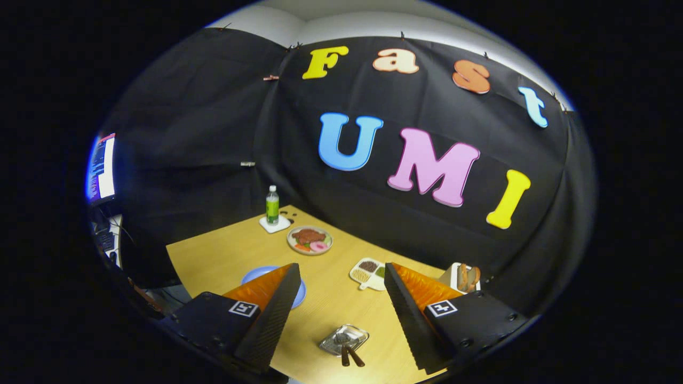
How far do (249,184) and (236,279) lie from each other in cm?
80.6

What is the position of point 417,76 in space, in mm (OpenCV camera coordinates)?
(304, -601, 514)

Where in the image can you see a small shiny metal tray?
(343, 340)

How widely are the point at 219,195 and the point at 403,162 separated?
1.054 metres

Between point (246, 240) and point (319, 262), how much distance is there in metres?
0.339

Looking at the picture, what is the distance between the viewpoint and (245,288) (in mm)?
88

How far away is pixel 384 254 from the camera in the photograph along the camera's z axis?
76.7cm

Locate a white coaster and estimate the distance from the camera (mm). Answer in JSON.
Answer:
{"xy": [274, 224], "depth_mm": 801}

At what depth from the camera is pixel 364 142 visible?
28.87 inches

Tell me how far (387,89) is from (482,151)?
49.4 cm

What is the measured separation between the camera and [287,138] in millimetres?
924

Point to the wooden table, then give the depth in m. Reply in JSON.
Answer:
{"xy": [225, 256], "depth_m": 0.516}

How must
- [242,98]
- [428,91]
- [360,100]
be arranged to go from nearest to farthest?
1. [428,91]
2. [360,100]
3. [242,98]

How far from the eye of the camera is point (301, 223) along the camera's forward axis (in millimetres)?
914

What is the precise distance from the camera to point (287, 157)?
96.9 centimetres

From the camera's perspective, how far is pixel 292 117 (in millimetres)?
861

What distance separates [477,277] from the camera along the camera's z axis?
38.9cm

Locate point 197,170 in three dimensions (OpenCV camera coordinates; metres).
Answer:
(-0.835, -0.185, 0.705)

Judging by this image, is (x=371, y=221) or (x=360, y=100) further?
(x=371, y=221)

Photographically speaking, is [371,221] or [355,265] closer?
[355,265]
